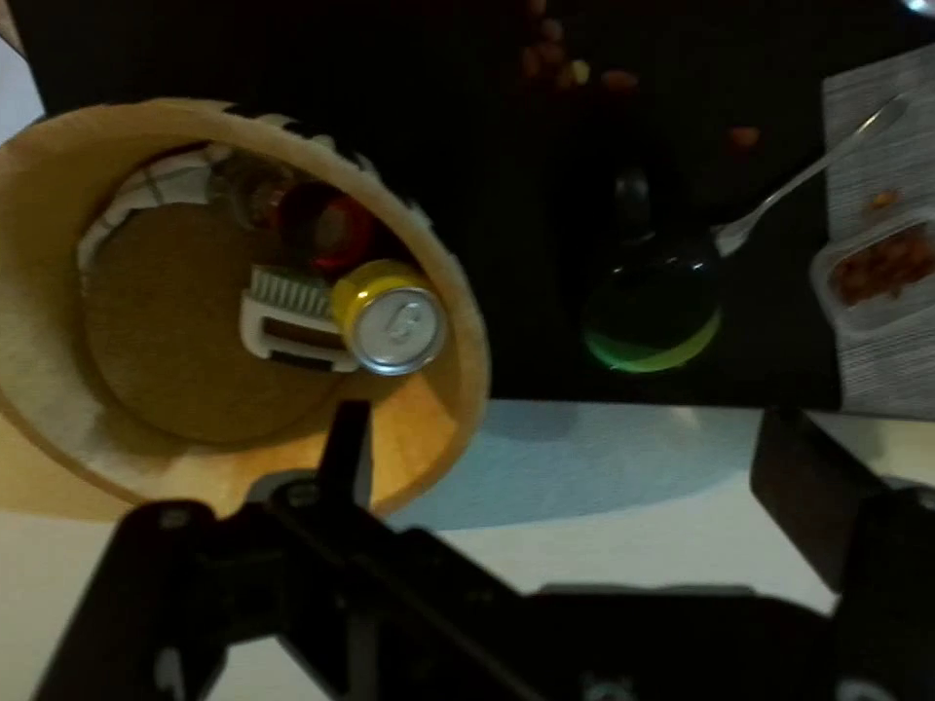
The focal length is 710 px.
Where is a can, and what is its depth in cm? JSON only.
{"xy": [385, 300], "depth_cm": 37.1}
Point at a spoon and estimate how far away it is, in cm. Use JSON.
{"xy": [895, 110], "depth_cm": 44.8}
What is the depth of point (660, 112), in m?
0.456
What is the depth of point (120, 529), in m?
0.104
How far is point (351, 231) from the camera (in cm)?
38.6
